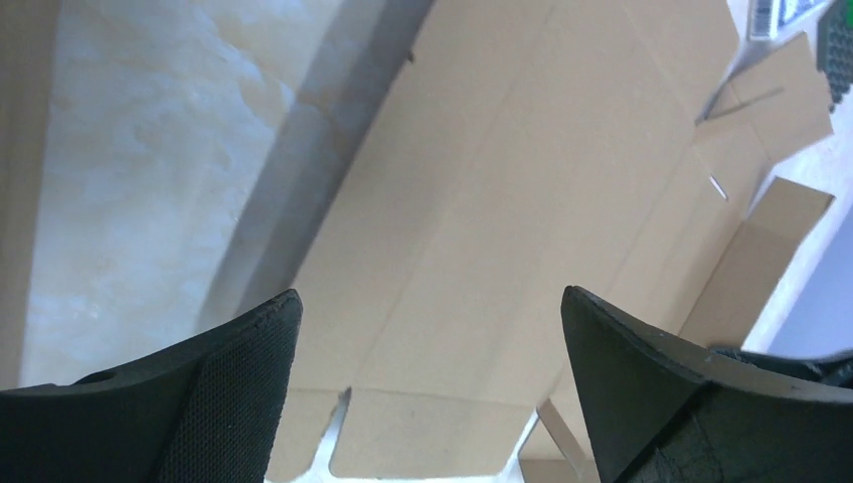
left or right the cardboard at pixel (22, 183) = Left.
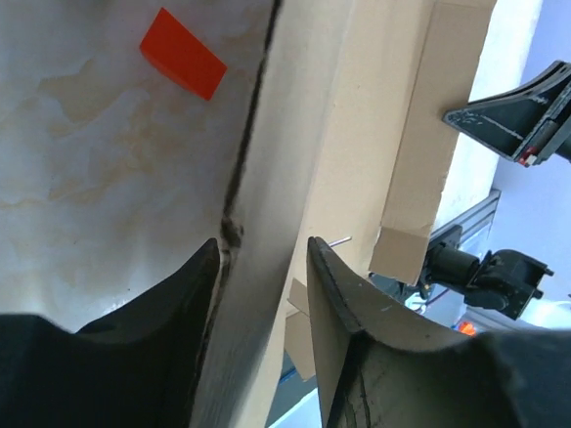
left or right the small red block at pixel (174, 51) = Left.
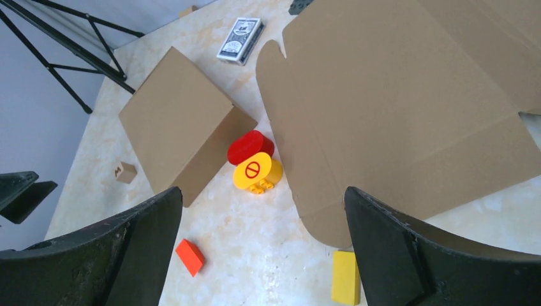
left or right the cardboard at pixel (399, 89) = Right.
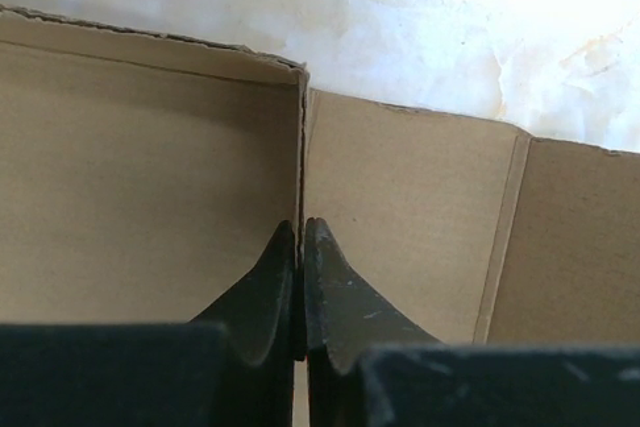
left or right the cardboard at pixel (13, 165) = Left.
